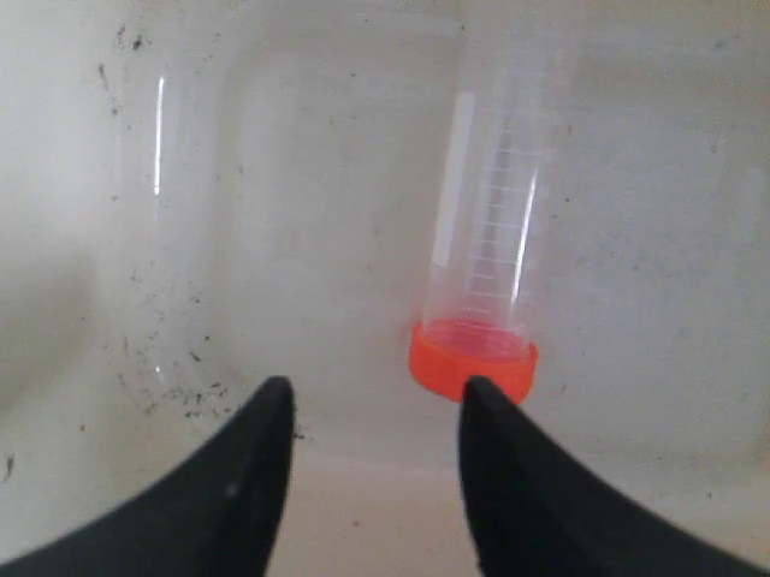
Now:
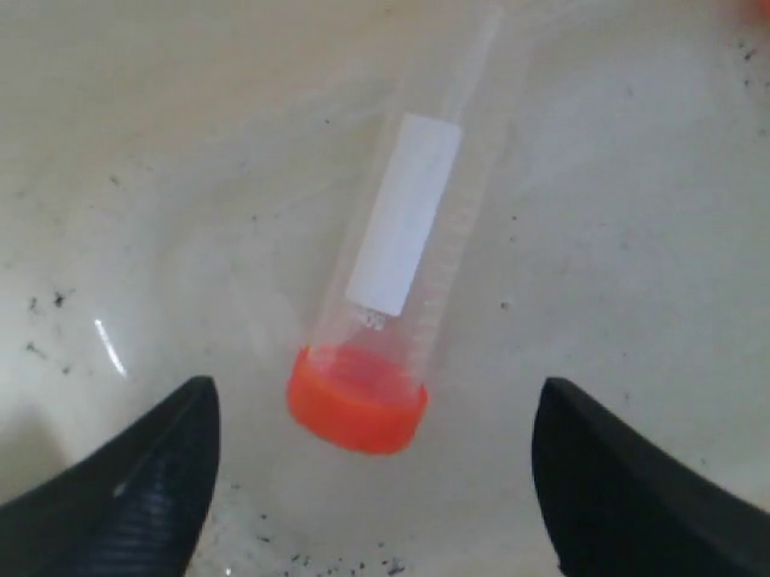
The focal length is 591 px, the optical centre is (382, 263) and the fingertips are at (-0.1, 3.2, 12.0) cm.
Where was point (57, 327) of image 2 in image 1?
[127, 68]
